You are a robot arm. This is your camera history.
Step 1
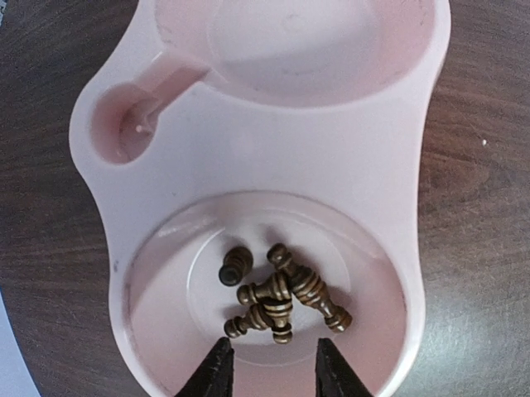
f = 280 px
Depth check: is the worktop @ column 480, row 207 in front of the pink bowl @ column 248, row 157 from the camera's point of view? No
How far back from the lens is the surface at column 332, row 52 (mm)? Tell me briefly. The depth is 128 millimetres.
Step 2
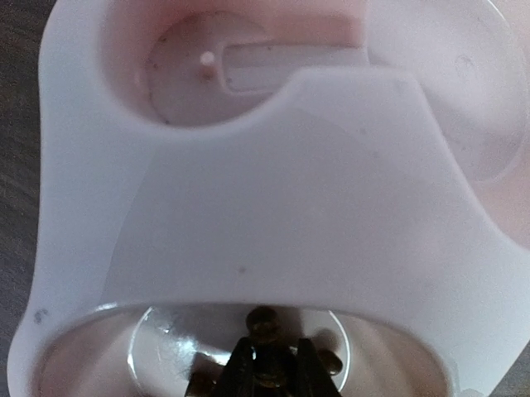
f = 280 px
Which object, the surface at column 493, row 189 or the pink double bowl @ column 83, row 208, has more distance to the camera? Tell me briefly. The surface at column 493, row 189 is the more distant one.
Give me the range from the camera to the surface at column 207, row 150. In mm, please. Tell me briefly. Its depth is about 37 millimetres.
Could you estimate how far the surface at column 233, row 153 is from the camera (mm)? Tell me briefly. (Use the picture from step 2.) Roughly 38 millimetres.
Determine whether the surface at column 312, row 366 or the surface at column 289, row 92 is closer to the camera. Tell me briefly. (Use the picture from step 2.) The surface at column 289, row 92, I think.
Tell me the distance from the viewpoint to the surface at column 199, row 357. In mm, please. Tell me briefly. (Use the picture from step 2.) It's roughly 92 millimetres from the lens.
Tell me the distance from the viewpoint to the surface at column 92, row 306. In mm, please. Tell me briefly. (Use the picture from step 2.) It's roughly 39 millimetres from the lens.
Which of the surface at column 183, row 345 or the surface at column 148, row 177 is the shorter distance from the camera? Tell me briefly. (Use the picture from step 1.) The surface at column 148, row 177 is closer.
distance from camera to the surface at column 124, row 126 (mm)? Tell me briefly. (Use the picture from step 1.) The camera is 116 millimetres from the surface at column 124, row 126.
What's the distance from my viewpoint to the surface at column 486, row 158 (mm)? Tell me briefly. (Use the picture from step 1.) Approximately 136 millimetres.
